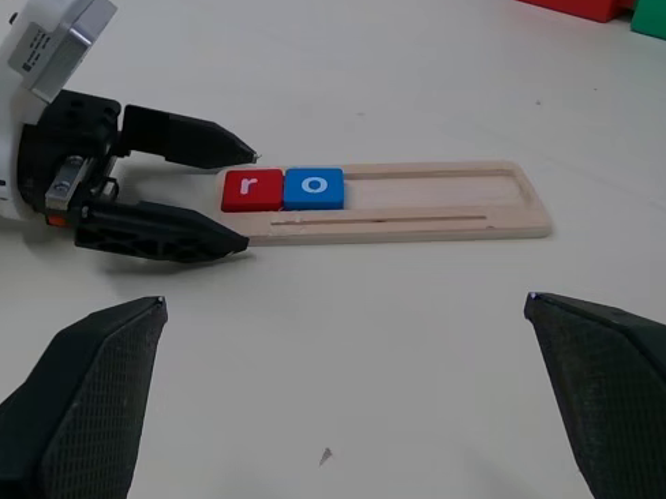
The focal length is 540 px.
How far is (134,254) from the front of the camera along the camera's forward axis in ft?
0.827

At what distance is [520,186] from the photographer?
34.0cm

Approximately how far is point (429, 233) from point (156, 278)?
14.7 cm

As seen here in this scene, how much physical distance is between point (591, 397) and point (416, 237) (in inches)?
8.46

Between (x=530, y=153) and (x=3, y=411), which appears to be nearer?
(x=3, y=411)

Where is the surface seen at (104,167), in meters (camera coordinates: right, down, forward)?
(-0.116, -0.042, 0.266)

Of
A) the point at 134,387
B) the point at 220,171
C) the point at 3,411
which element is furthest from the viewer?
the point at 220,171

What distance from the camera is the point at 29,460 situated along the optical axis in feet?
0.178

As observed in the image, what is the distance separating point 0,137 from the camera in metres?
0.226

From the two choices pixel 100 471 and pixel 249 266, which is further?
pixel 249 266

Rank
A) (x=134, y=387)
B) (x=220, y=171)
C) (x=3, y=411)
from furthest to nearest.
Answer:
(x=220, y=171), (x=134, y=387), (x=3, y=411)

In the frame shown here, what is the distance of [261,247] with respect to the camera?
28.7 centimetres

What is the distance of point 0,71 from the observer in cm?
20.7

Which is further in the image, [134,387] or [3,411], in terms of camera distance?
[134,387]

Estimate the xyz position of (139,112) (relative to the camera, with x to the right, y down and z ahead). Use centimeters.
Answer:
(-10.9, -7.7, 29.9)

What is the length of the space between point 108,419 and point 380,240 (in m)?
0.233

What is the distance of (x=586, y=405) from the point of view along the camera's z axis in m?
0.087

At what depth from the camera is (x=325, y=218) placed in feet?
0.988

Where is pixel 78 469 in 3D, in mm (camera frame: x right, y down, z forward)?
(-31, 27, 62)

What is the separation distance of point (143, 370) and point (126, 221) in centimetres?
17.0

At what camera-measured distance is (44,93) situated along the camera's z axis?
0.217 m

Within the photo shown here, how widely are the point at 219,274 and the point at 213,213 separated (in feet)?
0.154

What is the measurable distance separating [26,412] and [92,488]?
0.045ft
